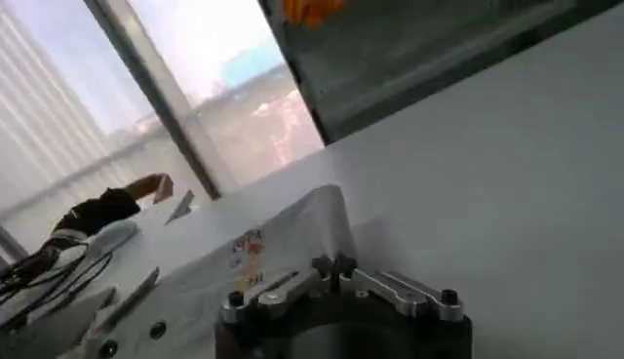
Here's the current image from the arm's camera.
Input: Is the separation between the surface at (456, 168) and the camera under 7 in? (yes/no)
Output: no
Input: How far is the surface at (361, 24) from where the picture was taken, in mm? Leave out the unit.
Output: 1351
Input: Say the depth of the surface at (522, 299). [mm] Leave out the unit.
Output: 174
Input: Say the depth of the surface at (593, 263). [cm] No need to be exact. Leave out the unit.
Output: 17
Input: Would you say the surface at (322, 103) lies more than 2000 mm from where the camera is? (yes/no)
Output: no
